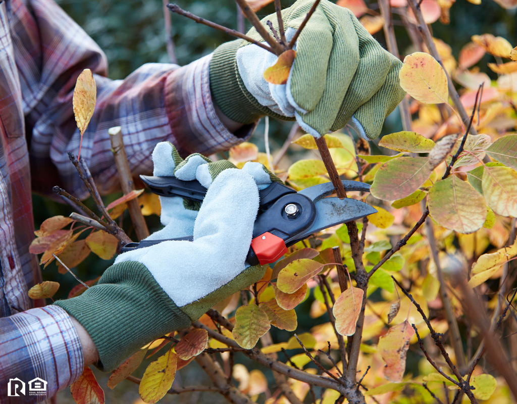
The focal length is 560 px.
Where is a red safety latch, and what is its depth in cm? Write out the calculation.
Location: (268, 248)
Edges: (251, 245), (287, 251)
Apparent size = sqrt((287 - 251)^2 + (251 - 245)^2) = 36 px
True size ≈ 2.8 cm
Distance = focal length * true size / apparent size = 560 * 2.8 / 36 = 43.6 cm
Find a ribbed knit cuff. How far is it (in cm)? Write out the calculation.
Location: (124, 312)
Edges: (77, 320), (173, 301)
Apparent size = sqrt((173 - 77)^2 + (320 - 301)^2) = 98 px
True size ≈ 7.4 cm
Distance = focal length * true size / apparent size = 560 * 7.4 / 98 = 42.3 cm
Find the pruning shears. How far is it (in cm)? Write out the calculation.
Location: (273, 212)
Edges: (124, 246), (374, 212)
Apparent size = sqrt((374 - 124)^2 + (246 - 212)^2) = 252 px
True size ≈ 20.8 cm
Distance = focal length * true size / apparent size = 560 * 20.8 / 252 = 46.2 cm
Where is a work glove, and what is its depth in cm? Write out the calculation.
Location: (176, 264)
Edges: (97, 364), (258, 164)
Apparent size = sqrt((258 - 97)^2 + (364 - 164)^2) = 257 px
True size ≈ 19.7 cm
Distance = focal length * true size / apparent size = 560 * 19.7 / 257 = 42.9 cm
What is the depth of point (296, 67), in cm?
38.8
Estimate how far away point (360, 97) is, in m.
0.435
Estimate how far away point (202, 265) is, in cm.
42.5
